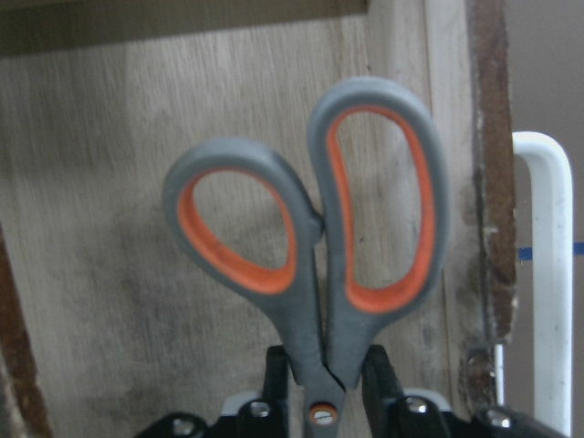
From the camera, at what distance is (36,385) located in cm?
10.6

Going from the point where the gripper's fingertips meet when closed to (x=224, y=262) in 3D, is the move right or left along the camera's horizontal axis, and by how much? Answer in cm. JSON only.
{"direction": "left", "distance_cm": 3.2}

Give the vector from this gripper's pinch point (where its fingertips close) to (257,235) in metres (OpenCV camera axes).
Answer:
(-0.027, -0.051, 0.015)

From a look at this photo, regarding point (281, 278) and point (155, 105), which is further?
point (155, 105)

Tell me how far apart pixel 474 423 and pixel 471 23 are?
0.330 feet

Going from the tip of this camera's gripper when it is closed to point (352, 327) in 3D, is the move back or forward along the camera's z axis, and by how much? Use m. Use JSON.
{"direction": "back", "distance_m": 0.029}

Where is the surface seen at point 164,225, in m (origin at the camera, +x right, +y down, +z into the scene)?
(-0.052, 0.002, 0.173)

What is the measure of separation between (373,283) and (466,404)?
0.193 feet

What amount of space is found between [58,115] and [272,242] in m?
0.097

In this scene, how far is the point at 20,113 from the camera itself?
0.164 meters

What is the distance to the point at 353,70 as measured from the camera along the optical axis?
16.6 centimetres

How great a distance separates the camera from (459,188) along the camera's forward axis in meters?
0.121

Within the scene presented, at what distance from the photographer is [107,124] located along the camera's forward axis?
0.543ft

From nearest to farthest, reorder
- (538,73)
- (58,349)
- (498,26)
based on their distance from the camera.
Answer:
(498,26)
(58,349)
(538,73)

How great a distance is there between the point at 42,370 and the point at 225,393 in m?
0.080

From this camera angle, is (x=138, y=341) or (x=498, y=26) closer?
(x=498, y=26)

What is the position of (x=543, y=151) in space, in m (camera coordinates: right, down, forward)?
(0.081, -0.022, 0.136)

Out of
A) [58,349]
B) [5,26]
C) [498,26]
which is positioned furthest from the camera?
[58,349]

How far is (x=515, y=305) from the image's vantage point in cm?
11.5

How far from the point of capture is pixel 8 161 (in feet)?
0.549

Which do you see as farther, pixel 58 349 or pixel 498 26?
pixel 58 349

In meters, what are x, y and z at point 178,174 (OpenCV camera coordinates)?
(-0.030, -0.012, 0.112)

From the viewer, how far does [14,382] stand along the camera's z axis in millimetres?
101

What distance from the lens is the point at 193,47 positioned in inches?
6.37

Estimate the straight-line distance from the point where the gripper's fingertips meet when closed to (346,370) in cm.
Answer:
2.0

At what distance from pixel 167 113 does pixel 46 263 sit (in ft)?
0.263

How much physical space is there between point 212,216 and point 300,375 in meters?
0.071
